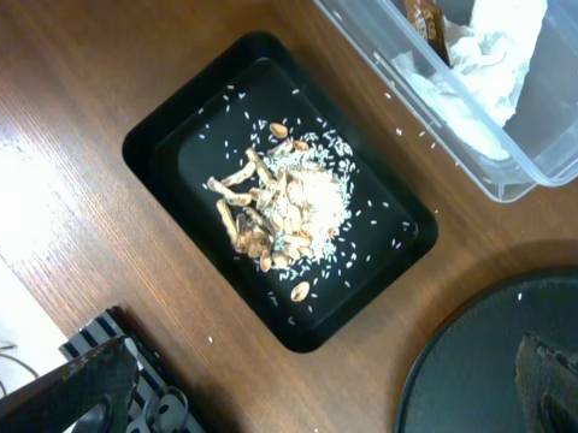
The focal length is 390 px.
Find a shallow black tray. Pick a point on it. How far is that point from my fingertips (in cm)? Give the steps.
Where the fingertips would meet: at (325, 356), depth ≈ 9.5 cm
Shallow black tray: at (177, 152), depth ≈ 40.7 cm
Ahead = object depth - fingertip depth = 40.7 - 9.5 = 31.2 cm
Right of the fingertips ≈ -15.8 cm
Down from the fingertips ≈ -10.2 cm
Total distance = √(ahead² + right² + down²) = √(31.2² + (-15.8)² + (-10.2)²) = 36.4 cm
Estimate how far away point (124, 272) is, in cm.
40.3
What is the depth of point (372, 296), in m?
0.385
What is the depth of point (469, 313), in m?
0.401
